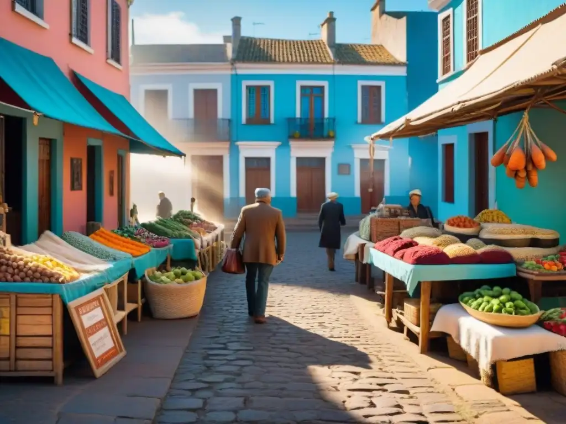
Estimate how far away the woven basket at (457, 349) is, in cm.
726.2
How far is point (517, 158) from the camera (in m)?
7.438
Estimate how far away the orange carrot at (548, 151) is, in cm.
758.6
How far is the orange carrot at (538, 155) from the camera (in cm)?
740.2
